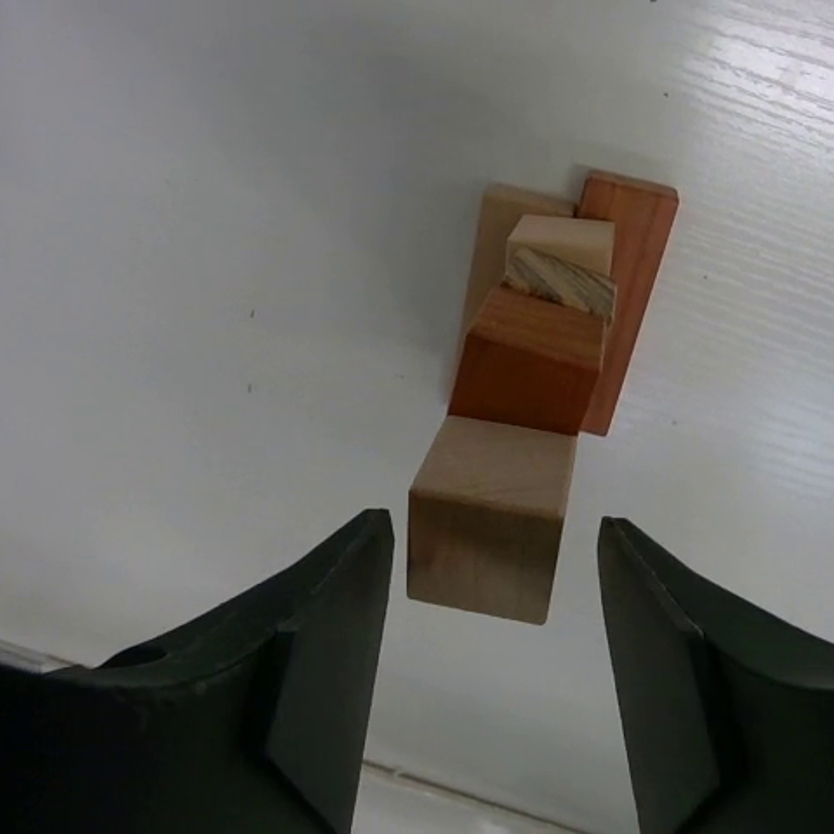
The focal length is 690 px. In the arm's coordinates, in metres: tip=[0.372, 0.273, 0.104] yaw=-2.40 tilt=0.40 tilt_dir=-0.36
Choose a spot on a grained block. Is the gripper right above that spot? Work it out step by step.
Grained block: at (487, 496)
Spot straight below the gripper: (489, 524)
Gap right in the picture ≈ 0.002 m
Gap up in the picture ≈ 0.016 m
Picture right, in the arm's axes = (cos(yaw), sin(yaw)) = (cos(-2.40), sin(-2.40)) = (-0.737, -0.675)
Picture up, in the arm's axes = (-sin(yaw), cos(yaw)) = (0.675, -0.737)
Move = gap right × picture right + gap up × picture up = 0.002 × (-0.737, -0.675) + 0.016 × (0.675, -0.737) = (0.009, -0.013) m
Goal = tip + move = (0.372, 0.273) + (0.009, -0.013) = (0.381, 0.260) m
Length of the move = √(0.009² + (-0.013)²) = 0.016 m
Lined up (within 0.02 m)? 0.016 < 0.02, so yes
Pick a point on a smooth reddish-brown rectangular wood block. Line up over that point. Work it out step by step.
Smooth reddish-brown rectangular wood block: at (638, 207)
Spot straight below the gripper: (489, 524)
Gap right in the picture ≈ 0.028 m
Gap up in the picture ≈ 0.048 m
Picture right, in the arm's axes = (cos(yaw), sin(yaw)) = (cos(-2.40), sin(-2.40)) = (-0.737, -0.675)
Picture up, in the arm's axes = (-sin(yaw), cos(yaw)) = (0.675, -0.737)
Move = gap right × picture right + gap up × picture up = 0.028 × (-0.737, -0.675) + 0.048 × (0.675, -0.737) = (0.012, -0.054) m
Goal = tip + move = (0.372, 0.273) + (0.012, -0.054) = (0.384, 0.219) m
Length of the move = √(0.012² + (-0.054)²) = 0.055 m
Lined up before moving (within 0.02 m)? 0.055 ≥ 0.02, so no
